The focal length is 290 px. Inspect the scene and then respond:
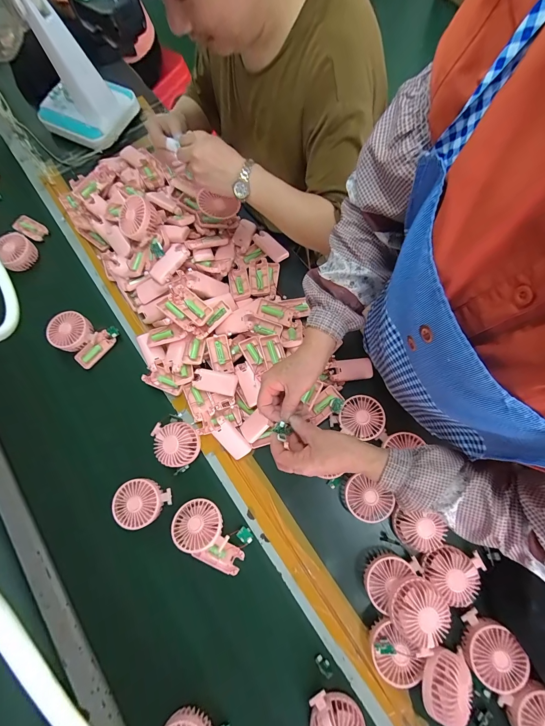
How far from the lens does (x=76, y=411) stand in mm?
731

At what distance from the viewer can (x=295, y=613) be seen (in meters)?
0.539

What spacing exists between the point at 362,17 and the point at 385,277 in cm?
40.5

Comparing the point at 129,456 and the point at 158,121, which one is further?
the point at 129,456

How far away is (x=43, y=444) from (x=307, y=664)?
0.716 m

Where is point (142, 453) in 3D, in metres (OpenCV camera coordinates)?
(-0.350, 0.250, 0.788)

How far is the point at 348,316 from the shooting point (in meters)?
0.384

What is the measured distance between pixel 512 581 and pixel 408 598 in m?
0.165

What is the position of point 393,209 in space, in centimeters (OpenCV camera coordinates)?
(12.8, -15.9, 31.6)

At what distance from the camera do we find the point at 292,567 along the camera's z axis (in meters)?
0.518

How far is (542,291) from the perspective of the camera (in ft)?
0.578

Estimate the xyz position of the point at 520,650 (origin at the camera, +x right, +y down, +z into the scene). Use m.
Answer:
(0.401, 0.467, 0.430)

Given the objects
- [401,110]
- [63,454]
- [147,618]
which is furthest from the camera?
[63,454]

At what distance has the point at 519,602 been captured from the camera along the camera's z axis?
417mm

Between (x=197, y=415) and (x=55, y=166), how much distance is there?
2.962ft

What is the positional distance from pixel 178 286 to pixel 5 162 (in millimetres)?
788

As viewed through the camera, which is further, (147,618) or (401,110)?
(147,618)

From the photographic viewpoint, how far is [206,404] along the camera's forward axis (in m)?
0.619

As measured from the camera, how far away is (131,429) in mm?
787

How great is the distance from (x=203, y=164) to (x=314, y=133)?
186 mm

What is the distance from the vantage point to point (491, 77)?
0.176 m

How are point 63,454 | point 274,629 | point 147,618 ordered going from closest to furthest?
point 274,629
point 147,618
point 63,454

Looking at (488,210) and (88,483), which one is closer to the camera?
(488,210)
